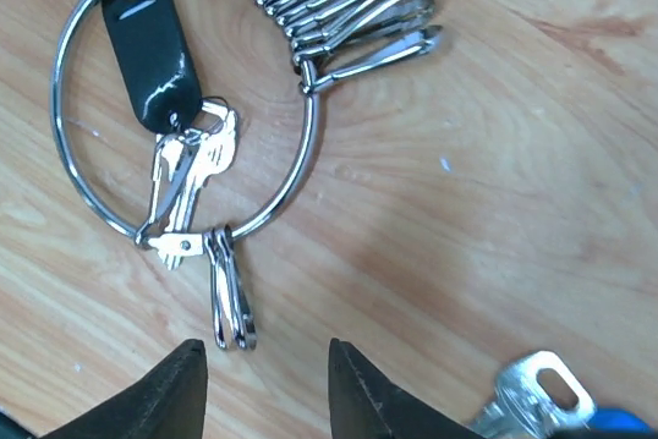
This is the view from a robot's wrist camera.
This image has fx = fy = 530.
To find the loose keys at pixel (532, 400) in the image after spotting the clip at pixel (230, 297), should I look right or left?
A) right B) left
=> A
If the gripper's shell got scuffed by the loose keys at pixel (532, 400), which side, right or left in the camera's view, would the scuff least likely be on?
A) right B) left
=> B
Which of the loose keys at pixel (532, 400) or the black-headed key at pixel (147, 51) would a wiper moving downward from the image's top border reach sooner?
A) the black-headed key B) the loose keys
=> A
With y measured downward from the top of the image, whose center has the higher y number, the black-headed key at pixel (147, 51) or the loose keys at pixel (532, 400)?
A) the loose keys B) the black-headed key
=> A
